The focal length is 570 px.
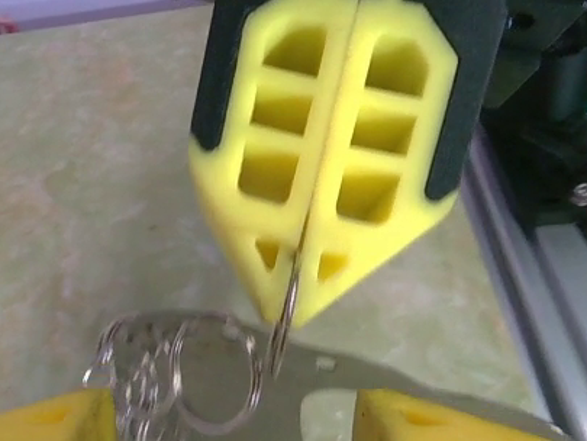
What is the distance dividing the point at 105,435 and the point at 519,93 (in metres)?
0.35

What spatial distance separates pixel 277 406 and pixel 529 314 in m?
0.14

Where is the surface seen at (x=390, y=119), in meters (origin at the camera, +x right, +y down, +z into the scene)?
(0.018, -0.019, 0.107)

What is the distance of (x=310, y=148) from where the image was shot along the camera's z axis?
0.345 feet

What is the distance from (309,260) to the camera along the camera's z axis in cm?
10.7

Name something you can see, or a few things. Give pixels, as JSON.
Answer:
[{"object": "keyring", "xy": [197, 377]}]

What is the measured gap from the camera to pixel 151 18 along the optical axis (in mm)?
611

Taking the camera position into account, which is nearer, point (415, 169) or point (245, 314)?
point (415, 169)

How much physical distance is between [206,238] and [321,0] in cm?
26.9

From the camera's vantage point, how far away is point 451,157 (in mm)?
107

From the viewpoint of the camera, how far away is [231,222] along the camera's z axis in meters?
0.11

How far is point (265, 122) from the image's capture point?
0.369ft

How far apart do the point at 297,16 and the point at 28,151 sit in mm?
412

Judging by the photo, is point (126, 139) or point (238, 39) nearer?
point (238, 39)

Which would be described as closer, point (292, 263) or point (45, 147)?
point (292, 263)

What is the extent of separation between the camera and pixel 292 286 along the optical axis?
107 mm

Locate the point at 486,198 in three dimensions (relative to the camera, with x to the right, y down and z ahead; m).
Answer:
(0.118, -0.014, 0.367)

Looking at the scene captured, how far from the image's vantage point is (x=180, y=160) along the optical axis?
0.42 meters
